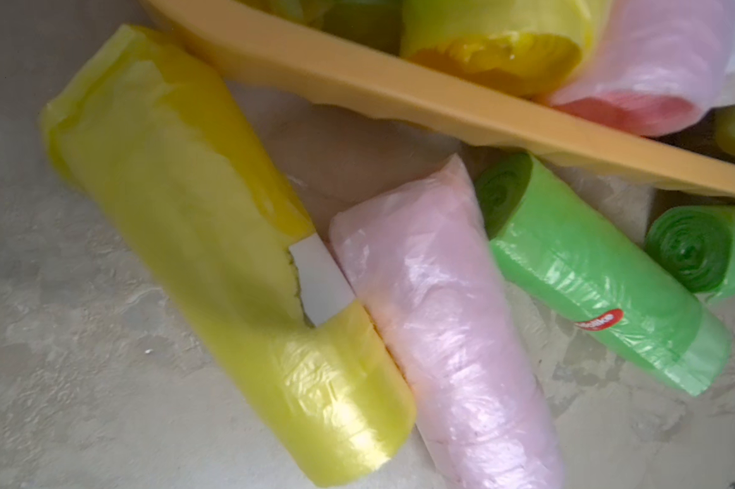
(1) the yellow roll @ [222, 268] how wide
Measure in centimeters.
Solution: 5
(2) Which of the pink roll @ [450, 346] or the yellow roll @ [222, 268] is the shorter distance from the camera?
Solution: yellow roll
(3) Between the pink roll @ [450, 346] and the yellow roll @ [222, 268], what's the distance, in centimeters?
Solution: 8
